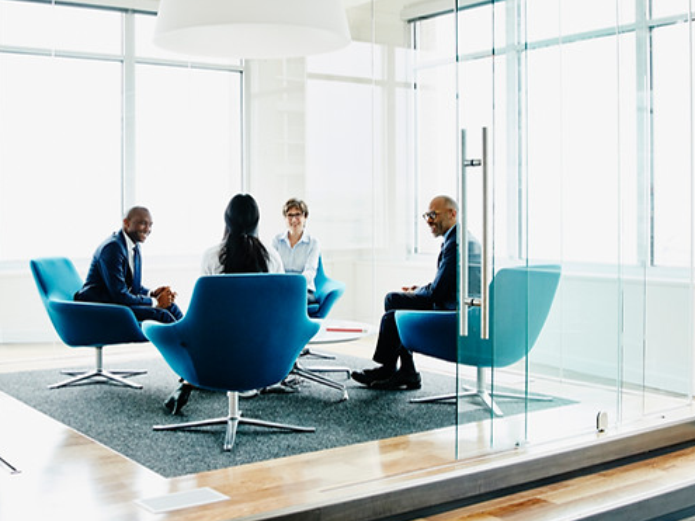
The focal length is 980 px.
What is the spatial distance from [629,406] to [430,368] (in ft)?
7.65

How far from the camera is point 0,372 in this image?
6.43 m

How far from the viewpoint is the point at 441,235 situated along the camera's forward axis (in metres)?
5.16

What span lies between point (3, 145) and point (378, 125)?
3175 millimetres

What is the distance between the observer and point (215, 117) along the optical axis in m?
8.62

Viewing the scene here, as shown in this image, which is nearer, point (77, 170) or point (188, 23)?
point (188, 23)

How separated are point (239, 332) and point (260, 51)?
202cm

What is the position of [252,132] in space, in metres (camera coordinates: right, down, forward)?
(-0.86, -1.15, 8.83)

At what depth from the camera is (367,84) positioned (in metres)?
8.54

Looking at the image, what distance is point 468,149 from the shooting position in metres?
3.98

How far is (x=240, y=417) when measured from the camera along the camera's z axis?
4.84m

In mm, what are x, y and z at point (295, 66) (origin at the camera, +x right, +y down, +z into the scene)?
(-460, -1705, 8649)

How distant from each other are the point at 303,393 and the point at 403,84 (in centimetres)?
360

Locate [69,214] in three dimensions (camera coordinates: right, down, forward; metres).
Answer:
(-2.16, -0.36, 7.47)

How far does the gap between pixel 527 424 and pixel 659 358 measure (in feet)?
3.10

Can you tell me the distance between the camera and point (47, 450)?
4.28 metres

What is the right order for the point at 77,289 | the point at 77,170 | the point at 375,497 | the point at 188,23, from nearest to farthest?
1. the point at 375,497
2. the point at 188,23
3. the point at 77,289
4. the point at 77,170

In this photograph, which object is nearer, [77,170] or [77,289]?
[77,289]

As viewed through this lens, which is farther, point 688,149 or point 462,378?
point 688,149

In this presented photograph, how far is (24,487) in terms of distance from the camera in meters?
3.65

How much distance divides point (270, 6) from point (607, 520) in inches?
111

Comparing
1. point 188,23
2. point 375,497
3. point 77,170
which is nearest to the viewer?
point 375,497

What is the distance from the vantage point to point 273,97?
343 inches
